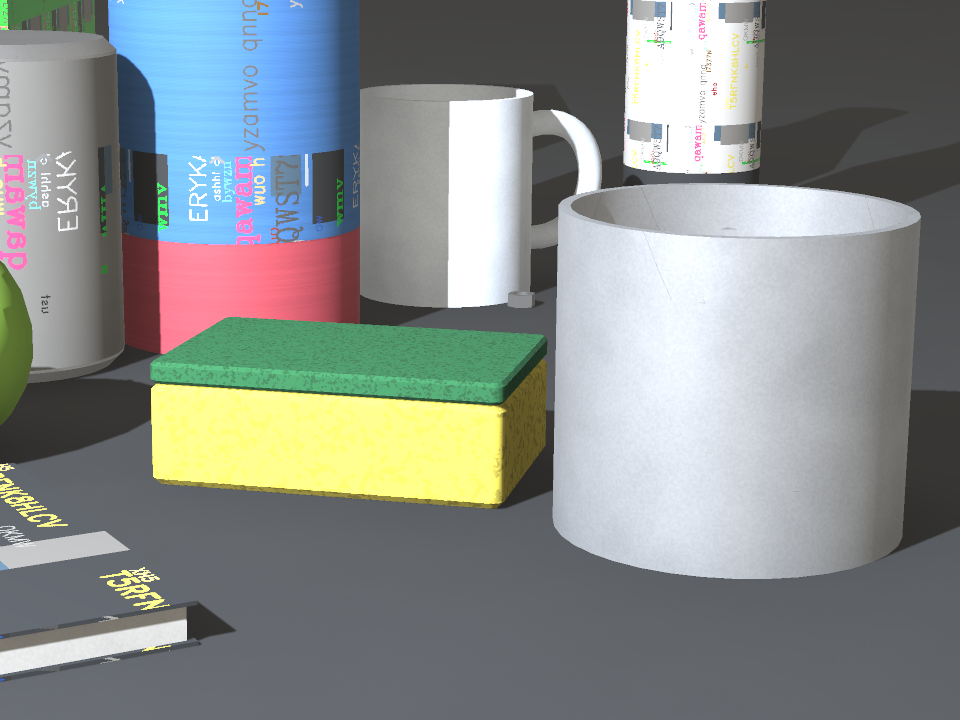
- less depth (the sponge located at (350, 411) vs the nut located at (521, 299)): The sponge.
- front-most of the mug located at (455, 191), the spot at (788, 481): The spot at (788, 481).
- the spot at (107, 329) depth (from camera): 70.4 cm.
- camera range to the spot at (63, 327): 68.8 cm.
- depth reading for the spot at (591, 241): 50.8 cm.
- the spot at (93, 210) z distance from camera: 68.9 cm.
